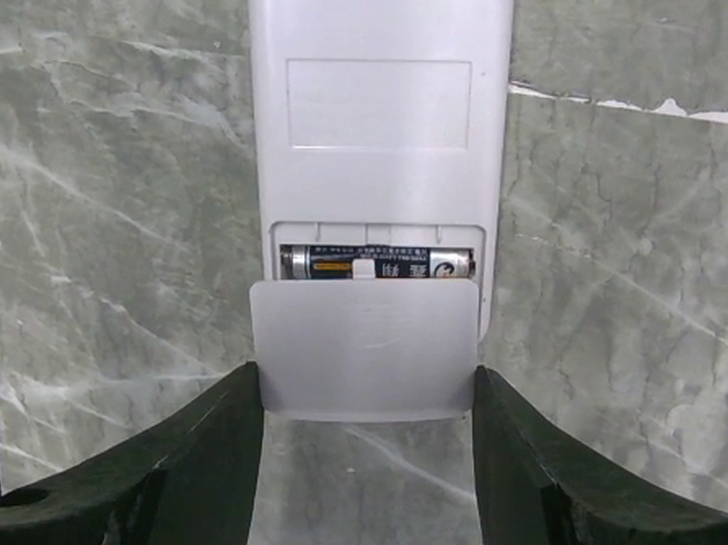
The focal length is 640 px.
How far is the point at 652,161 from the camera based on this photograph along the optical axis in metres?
0.15

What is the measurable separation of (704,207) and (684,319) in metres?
0.03

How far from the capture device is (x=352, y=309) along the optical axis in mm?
137

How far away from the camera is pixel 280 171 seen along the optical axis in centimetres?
14.1

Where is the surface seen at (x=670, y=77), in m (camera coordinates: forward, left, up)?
(0.146, -0.070, 0.045)

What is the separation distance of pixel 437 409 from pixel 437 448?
46 mm

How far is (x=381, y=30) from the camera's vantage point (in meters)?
0.13

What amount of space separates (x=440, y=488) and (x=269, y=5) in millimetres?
138

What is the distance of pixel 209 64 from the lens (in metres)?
0.15

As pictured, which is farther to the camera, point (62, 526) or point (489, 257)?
point (489, 257)

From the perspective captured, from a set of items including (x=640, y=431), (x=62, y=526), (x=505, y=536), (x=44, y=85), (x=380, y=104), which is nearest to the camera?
(x=62, y=526)

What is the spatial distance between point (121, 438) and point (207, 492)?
0.319 ft

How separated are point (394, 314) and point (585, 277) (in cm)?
5.8

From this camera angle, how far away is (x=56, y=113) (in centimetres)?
15.8

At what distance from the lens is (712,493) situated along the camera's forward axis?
0.18m

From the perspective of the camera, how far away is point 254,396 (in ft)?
0.46

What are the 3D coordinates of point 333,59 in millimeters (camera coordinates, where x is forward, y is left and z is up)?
(132, 6, 43)

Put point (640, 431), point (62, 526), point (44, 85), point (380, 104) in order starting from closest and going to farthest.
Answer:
point (62, 526) < point (380, 104) < point (44, 85) < point (640, 431)

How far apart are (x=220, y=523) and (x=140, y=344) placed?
80 millimetres

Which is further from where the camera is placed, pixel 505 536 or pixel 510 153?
pixel 510 153

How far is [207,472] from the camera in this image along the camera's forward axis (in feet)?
0.34

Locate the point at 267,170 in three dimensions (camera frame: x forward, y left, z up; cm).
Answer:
(14.1, 2.1, 2.2)

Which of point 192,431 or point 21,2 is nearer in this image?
point 192,431
